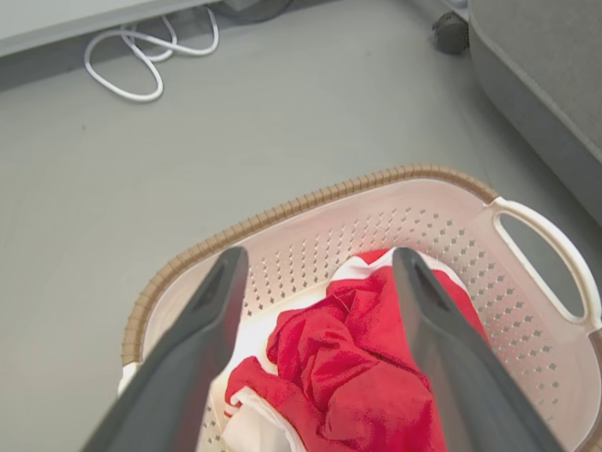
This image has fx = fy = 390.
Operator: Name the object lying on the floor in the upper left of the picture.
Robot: A looped white cable
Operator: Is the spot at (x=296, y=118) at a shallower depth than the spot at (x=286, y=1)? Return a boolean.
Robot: True
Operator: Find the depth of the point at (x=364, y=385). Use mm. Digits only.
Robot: 250
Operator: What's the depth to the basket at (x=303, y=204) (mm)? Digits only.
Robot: 281
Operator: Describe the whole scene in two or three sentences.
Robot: A pale plastic basket with a tan rim stands on a grey floor, holding crumpled red and white fabric. Two dark gripper fingers reach in over it from the bottom of the view. Behind it, a white cable lies looped on the floor, and part of a grey piece of furniture shows at the upper right.
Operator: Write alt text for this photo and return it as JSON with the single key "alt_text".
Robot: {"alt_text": "Gripper fingers above a pale basket of red and white fabric on a grey floor"}
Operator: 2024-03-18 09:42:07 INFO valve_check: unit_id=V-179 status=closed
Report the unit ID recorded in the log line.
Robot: V-179
